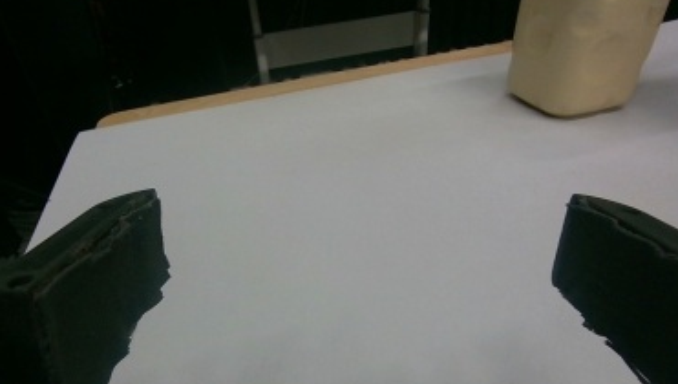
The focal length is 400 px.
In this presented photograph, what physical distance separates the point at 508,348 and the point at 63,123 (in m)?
1.415

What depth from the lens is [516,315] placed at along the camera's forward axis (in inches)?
7.36

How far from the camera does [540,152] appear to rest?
304mm

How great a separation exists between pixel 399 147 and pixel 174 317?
20.8 centimetres

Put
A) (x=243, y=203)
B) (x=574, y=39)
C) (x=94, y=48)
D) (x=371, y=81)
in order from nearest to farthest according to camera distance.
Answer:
(x=243, y=203), (x=574, y=39), (x=371, y=81), (x=94, y=48)

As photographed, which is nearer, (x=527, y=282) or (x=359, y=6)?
(x=527, y=282)

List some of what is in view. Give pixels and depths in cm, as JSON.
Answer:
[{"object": "cream square cup", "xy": [589, 35], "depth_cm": 30.4}]

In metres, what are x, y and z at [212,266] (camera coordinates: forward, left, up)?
(0.222, 0.072, -0.042)

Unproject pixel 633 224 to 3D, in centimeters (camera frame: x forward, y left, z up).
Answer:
(7.8, -5.6, -0.6)

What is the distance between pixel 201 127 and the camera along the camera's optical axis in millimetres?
378

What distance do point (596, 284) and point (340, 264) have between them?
5.71 inches

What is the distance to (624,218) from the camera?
80 mm

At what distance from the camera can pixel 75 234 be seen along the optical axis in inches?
2.53

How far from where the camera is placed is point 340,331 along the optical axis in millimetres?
183

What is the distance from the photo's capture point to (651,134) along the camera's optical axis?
319mm

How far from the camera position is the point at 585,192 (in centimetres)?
26.0

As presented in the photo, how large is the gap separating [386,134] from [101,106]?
123.1 cm

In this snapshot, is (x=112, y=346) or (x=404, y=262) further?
(x=404, y=262)
